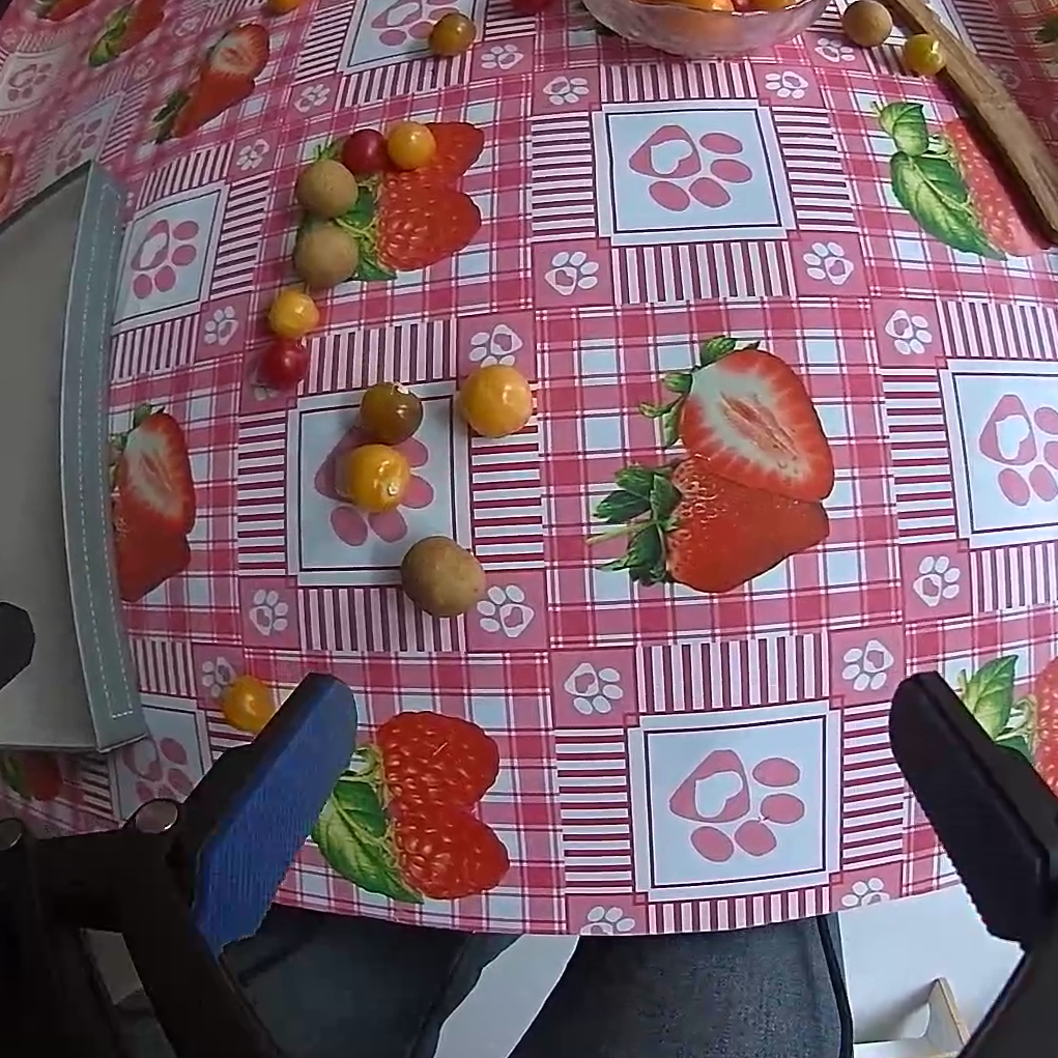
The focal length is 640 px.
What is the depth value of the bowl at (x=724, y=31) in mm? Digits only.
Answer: 201
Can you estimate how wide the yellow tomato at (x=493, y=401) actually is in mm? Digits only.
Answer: 25
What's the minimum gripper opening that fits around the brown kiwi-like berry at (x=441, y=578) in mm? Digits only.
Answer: 28
